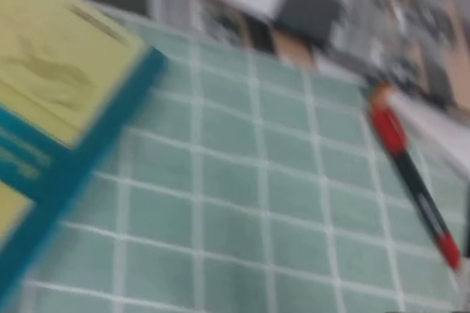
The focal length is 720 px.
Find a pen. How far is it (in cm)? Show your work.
Pixel: (385, 121)
Edge pixels: (374, 91), (449, 264)
Span in pixels = √((449 - 374)² + (264 - 91)²) = 189 px
Physical span ≈ 14.4 cm
Distance = focal length × physical span / span in pixels = 720 × 14.4 / 189 = 54.9 cm
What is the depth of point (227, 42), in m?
0.521
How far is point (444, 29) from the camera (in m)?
0.618
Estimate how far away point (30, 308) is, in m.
0.359
